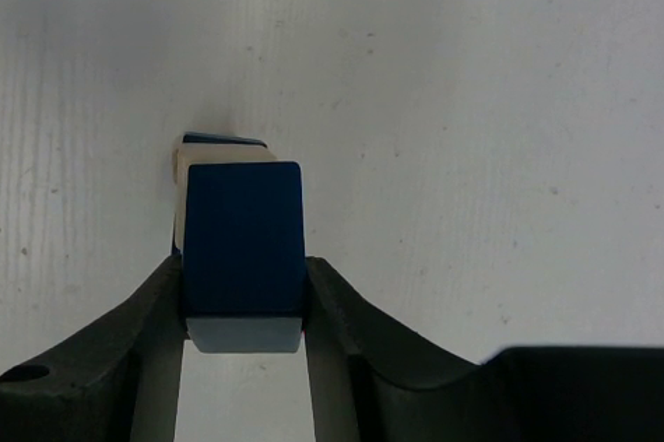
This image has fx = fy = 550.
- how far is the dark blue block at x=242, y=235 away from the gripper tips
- That's about 17 mm.
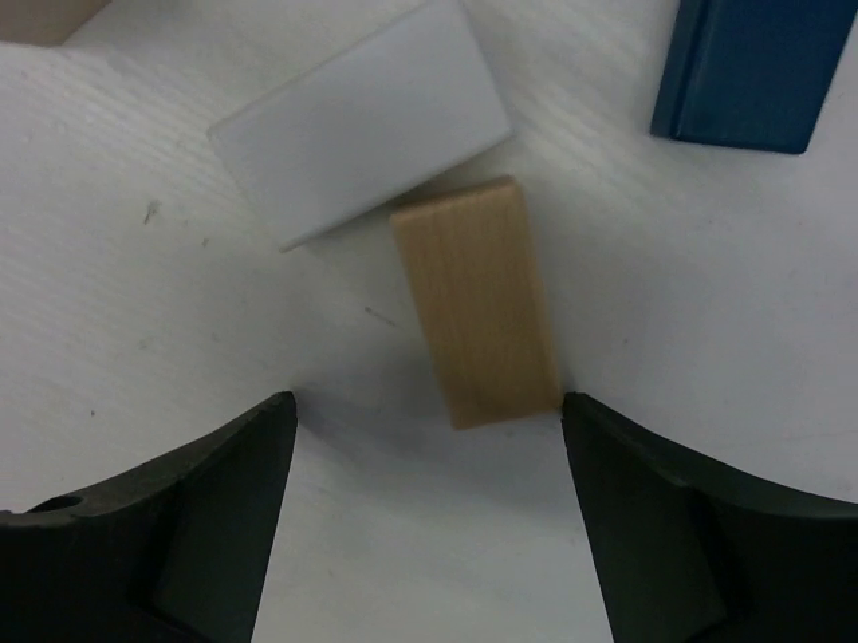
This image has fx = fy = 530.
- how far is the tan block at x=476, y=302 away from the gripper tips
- That's about 36 mm.
